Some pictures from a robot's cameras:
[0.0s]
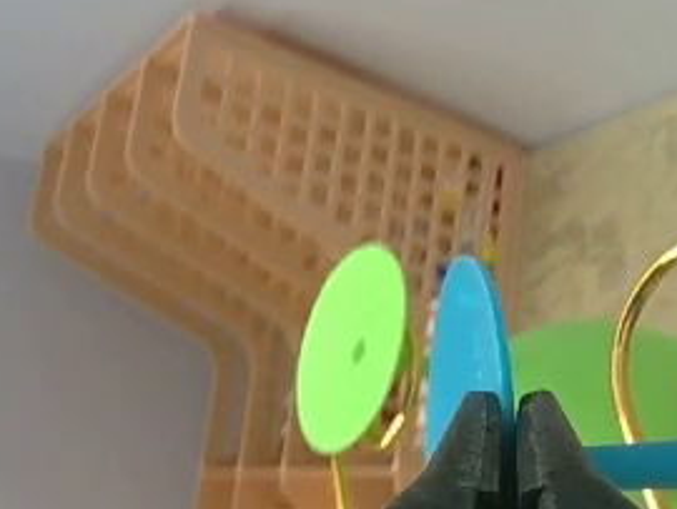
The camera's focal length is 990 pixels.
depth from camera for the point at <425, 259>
0.695 m
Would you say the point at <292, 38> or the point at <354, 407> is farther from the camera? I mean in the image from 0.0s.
the point at <292, 38>
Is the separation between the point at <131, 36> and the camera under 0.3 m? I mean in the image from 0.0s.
no
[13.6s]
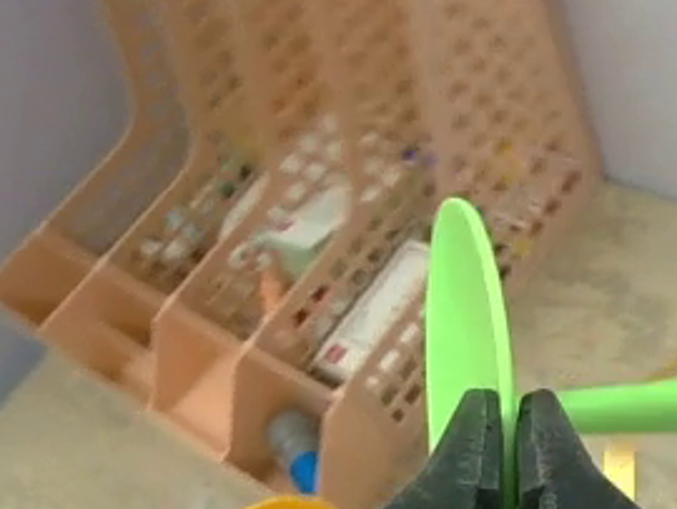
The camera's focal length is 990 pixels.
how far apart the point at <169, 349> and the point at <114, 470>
0.109 m
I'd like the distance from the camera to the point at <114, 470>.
0.731 m
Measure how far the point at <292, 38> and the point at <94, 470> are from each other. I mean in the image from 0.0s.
0.468 m
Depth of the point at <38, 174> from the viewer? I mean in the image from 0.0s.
0.959 m
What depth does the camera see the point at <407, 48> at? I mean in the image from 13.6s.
0.643 m
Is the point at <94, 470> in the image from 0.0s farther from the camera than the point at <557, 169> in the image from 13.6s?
yes
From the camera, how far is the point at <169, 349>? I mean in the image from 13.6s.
0.689 m
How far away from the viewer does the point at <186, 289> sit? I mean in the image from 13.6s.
0.687 m
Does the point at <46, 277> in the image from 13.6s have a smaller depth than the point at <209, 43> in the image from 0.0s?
no
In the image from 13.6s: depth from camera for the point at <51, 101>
0.826 m
